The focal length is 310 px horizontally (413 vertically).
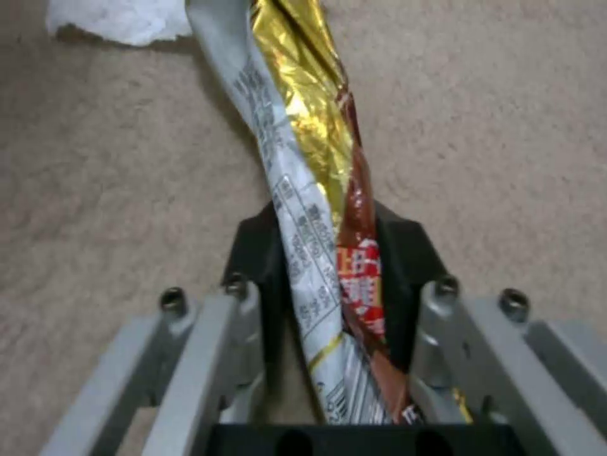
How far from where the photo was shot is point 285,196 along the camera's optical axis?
105 mm

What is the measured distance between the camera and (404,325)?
0.092 meters

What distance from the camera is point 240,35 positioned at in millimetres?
128

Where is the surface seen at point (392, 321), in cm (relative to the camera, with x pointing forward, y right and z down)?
(9.6, 2.7, 2.2)

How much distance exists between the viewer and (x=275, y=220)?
0.110 meters

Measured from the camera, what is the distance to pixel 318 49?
0.119 m

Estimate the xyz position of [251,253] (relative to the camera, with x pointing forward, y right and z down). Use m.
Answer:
(0.099, -0.017, 0.006)

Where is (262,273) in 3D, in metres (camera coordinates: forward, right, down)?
(0.092, -0.012, 0.010)

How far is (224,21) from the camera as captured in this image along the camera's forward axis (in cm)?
12.9

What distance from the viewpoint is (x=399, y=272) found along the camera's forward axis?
92 millimetres

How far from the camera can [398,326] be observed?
93mm

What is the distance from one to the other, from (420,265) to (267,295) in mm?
46

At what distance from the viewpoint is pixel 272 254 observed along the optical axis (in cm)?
9.9
